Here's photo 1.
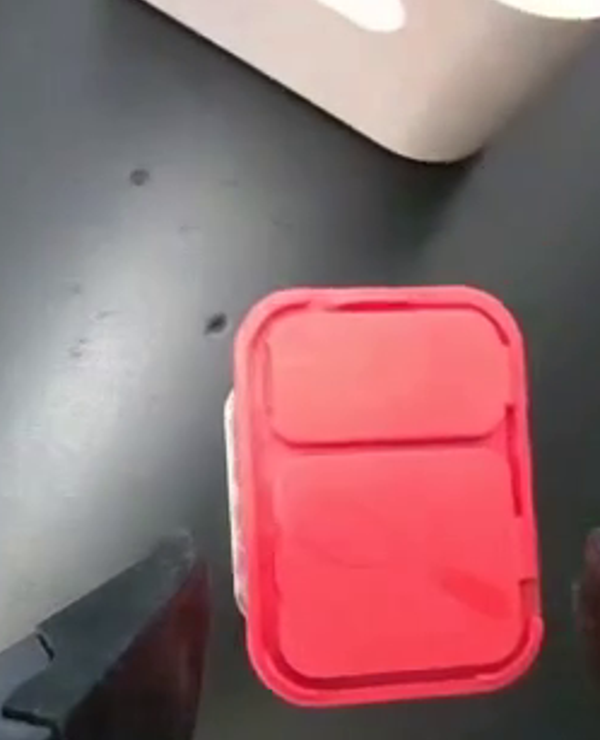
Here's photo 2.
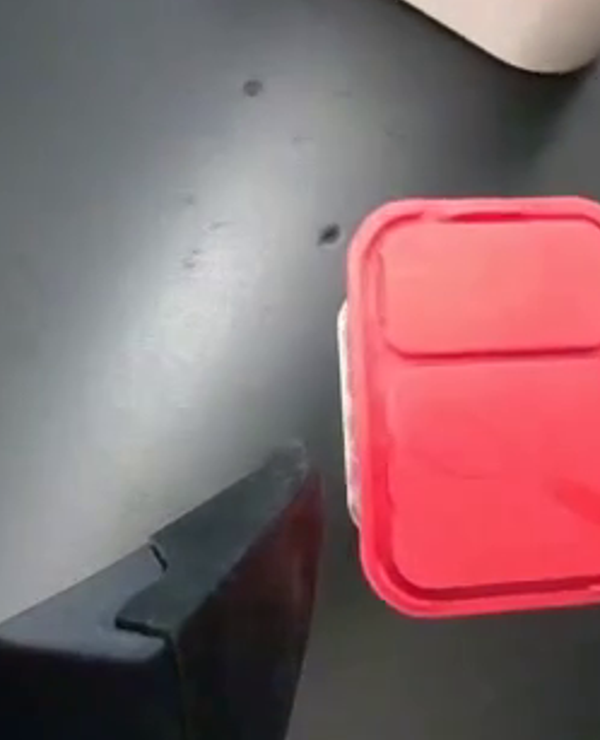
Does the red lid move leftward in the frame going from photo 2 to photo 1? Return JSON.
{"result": "yes"}
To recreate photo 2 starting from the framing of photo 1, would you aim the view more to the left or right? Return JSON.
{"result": "left"}
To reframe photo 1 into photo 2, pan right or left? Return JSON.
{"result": "left"}
